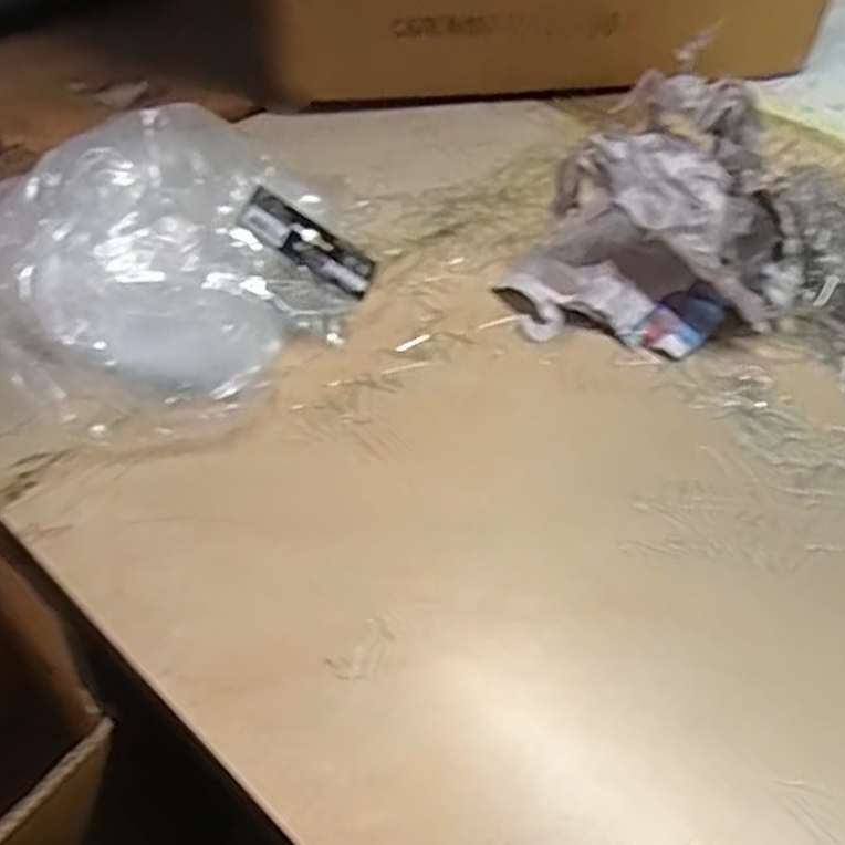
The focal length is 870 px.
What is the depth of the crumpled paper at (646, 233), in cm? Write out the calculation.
Endpoints: (492, 288), (795, 288)
True span: about 20.1 cm
Span in the image = 795 - 492 = 303 px
Distance = focal length * true span / span in the image = 870 * 20.1 / 303 = 57.7 cm
